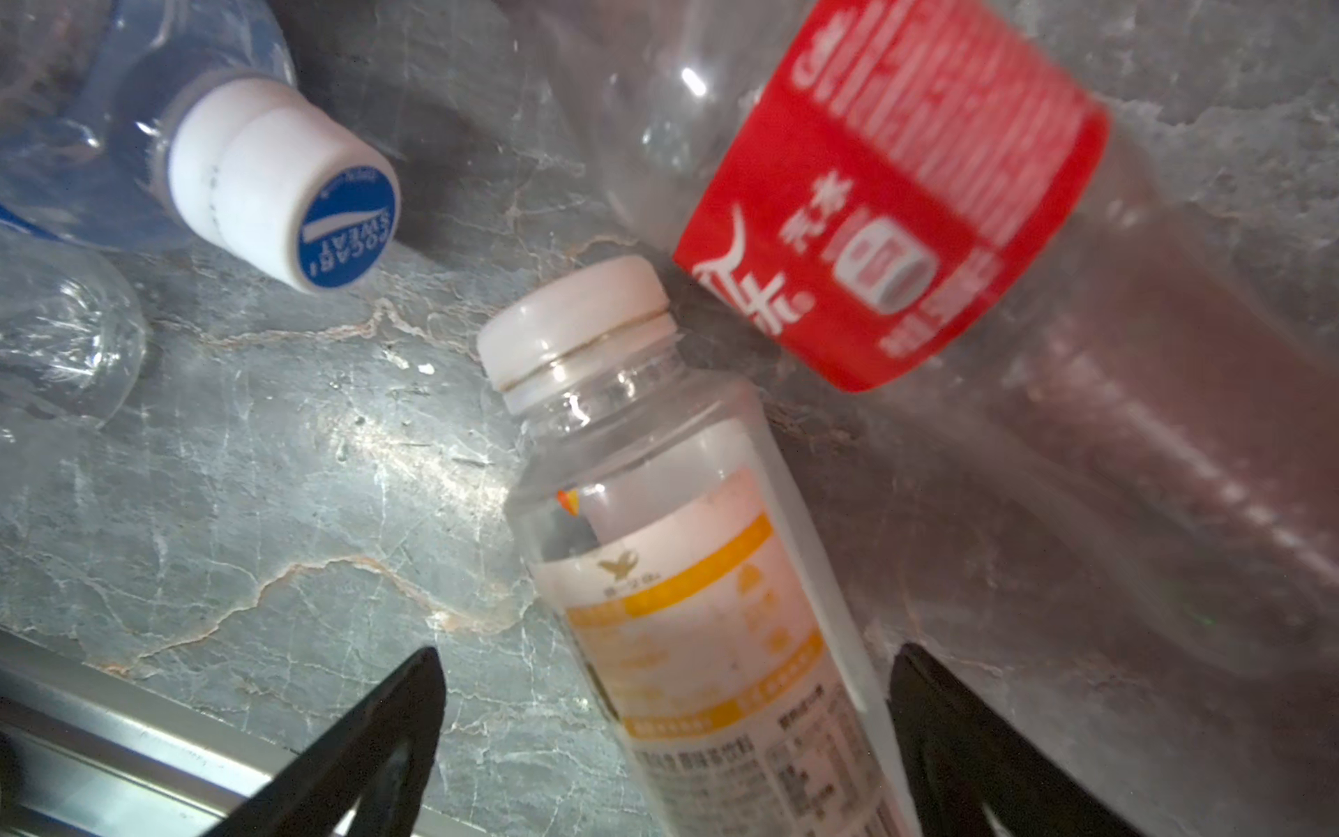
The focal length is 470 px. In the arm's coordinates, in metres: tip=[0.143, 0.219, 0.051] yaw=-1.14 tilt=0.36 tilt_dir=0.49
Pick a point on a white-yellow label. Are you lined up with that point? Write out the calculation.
White-yellow label: pixel (685, 605)
Going straight down, the gripper lands at: (656, 675)
Error right in the image ≈ 0.006 m
Error up in the image ≈ 0.022 m
Image right, in the arm's axes = (cos(yaw), sin(yaw)) = (cos(-1.14), sin(-1.14)) = (0.418, -0.909)
Image up, in the arm's axes = (-sin(yaw), cos(yaw)) = (0.909, 0.418)
Move = error right * image right + error up * image up = 0.006 * (0.418, -0.909) + 0.022 * (0.909, 0.418) = (0.023, 0.004) m
Target = tip + move = (0.143, 0.219) + (0.023, 0.004) = (0.166, 0.223) m
Distance to move = sqrt(0.023^2 + 0.004^2) = 0.023 m
Lined up (within 0.02 m)? 0.023 >= 0.02, so no
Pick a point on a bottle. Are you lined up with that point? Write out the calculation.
Bottle: pixel (164, 137)
Going straight down, the gripper lands at: (656, 675)
Error right in the image ≈ -0.080 m
Error up in the image ≈ 0.093 m
Image right, in the arm's axes = (cos(yaw), sin(yaw)) = (cos(-1.14), sin(-1.14)) = (0.418, -0.909)
Image up, in the arm's axes = (-sin(yaw), cos(yaw)) = (0.909, 0.418)
Move = error right * image right + error up * image up = -0.080 * (0.418, -0.909) + 0.093 * (0.909, 0.418) = (0.051, 0.112) m
Target = tip + move = (0.143, 0.219) + (0.051, 0.112) = (0.194, 0.331) m
Distance to move = sqrt(0.051^2 + 0.112^2) = 0.123 m
Lined up (within 0.02 m)? 0.123 >= 0.02, so no
